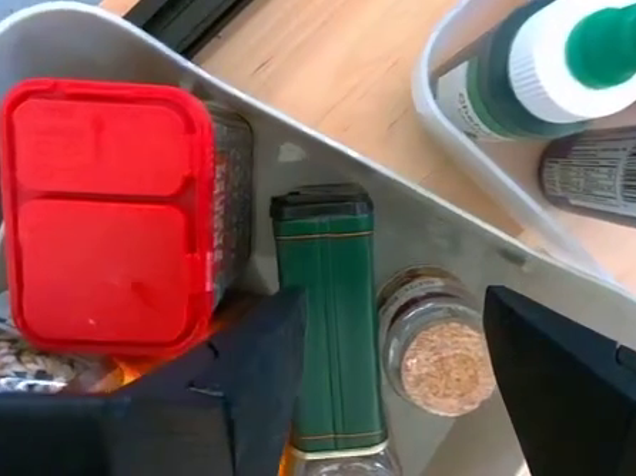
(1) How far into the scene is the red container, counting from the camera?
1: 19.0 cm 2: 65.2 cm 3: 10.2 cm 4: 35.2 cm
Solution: 3
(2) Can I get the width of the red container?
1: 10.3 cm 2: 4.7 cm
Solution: 2
